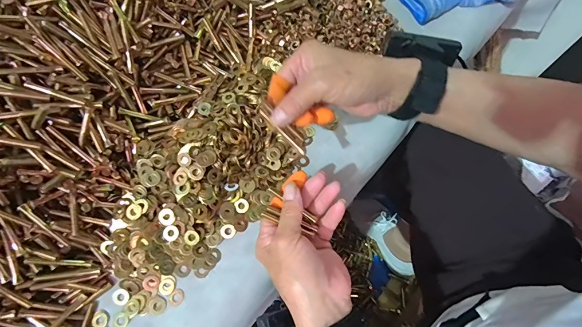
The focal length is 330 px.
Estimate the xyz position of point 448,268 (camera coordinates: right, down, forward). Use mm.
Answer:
(232, 156, 486)

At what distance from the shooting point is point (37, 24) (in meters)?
0.33

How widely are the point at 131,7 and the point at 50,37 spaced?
91 millimetres

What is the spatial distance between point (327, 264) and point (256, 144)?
168 millimetres

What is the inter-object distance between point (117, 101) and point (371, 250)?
680mm

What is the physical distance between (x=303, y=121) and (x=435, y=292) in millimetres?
343

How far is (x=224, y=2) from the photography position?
0.43m

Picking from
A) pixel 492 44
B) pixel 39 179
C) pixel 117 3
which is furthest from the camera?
pixel 492 44

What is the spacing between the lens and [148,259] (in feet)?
1.19

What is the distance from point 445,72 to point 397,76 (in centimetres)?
4.4

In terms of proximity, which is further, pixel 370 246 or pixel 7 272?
pixel 370 246

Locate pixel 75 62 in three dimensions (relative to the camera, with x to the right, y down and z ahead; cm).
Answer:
(-22.5, -10.6, 34.3)

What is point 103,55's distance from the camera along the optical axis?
1.177 feet

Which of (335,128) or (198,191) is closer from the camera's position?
(198,191)

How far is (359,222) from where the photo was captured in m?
0.86

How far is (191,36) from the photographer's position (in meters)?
0.43

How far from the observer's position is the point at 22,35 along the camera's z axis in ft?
1.05

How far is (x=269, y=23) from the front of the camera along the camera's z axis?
1.490 ft

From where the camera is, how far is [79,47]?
0.34 metres

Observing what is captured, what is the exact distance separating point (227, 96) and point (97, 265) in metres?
0.24

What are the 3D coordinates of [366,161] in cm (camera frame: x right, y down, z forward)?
(9.3, -0.2, 40.9)

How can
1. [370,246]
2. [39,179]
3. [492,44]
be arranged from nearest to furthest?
[39,179], [492,44], [370,246]

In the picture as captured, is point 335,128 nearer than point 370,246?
Yes
